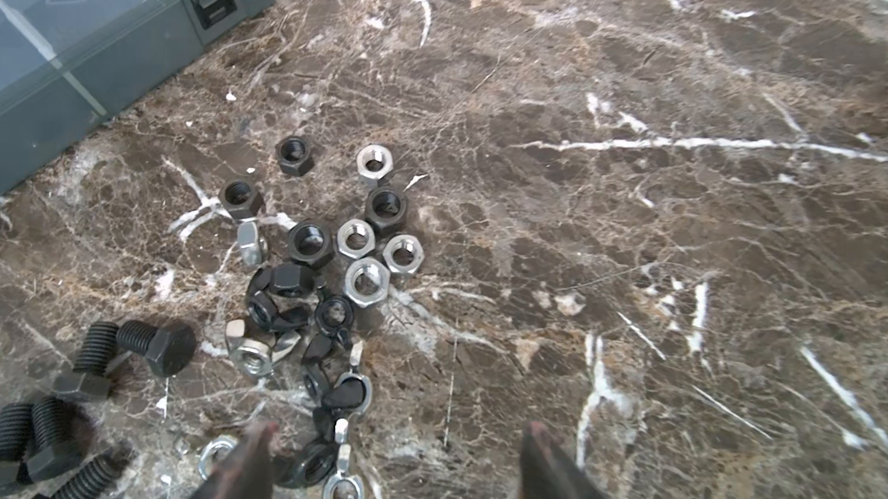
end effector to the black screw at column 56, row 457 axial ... 4.9 cm.
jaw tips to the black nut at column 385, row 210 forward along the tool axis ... 15.2 cm.
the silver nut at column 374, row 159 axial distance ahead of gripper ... 17.6 cm.
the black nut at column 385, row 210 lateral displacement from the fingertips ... Left by 0.6 cm.
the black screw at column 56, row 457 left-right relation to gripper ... Left.
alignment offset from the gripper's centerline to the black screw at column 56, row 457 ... Left by 14.9 cm, down by 7.5 cm.
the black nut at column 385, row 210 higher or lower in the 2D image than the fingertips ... Higher.
